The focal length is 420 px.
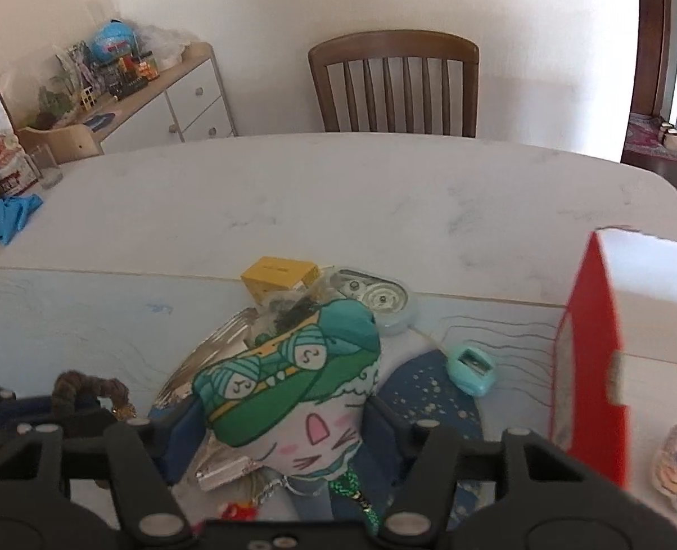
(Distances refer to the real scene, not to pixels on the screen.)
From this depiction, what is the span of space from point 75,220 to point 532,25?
1170 millimetres

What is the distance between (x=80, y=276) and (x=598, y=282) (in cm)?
49.6

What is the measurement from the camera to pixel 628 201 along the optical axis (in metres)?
0.41

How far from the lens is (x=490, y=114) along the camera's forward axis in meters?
1.13

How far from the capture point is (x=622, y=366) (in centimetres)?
16.0

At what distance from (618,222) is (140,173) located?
0.66m

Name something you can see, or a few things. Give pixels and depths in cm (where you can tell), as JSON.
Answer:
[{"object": "wooden chair", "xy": [395, 45], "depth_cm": 97.3}, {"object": "teal sharpener", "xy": [469, 370], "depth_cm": 26.4}, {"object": "round tape dispenser", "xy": [371, 297]}]

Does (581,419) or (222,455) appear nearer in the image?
(581,419)

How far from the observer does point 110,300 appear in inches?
15.16

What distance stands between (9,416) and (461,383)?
262mm

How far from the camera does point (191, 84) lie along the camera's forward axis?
103.1 cm

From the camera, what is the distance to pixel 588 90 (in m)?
0.98

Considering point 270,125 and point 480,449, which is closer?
point 480,449

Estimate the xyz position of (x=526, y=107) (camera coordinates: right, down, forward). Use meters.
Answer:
(0.566, -0.499, 1.082)

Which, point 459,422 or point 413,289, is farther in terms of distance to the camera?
point 413,289

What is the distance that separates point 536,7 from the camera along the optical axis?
0.87m

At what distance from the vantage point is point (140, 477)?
63mm

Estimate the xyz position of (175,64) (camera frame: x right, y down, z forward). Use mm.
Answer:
(-453, -629, 1048)
